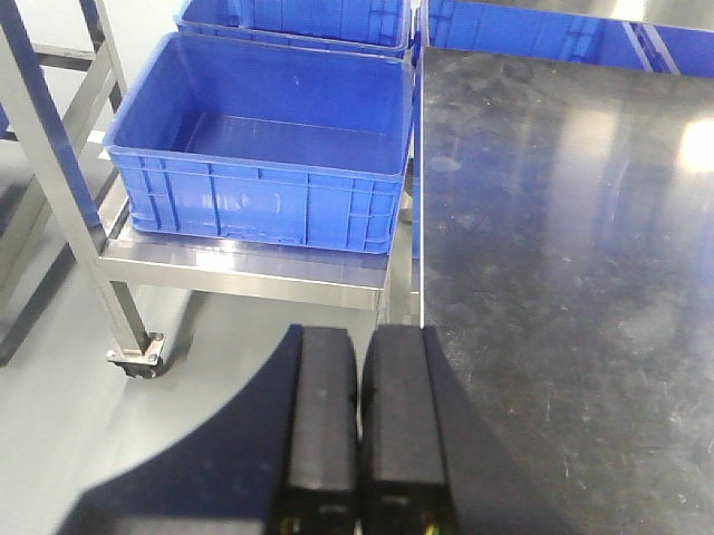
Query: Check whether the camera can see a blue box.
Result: yes
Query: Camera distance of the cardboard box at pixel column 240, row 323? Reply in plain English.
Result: I can't find the cardboard box in this picture.
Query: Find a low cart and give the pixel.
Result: column 223, row 274
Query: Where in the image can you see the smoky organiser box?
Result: I'd need a view that shows the smoky organiser box, and this one doesn't.
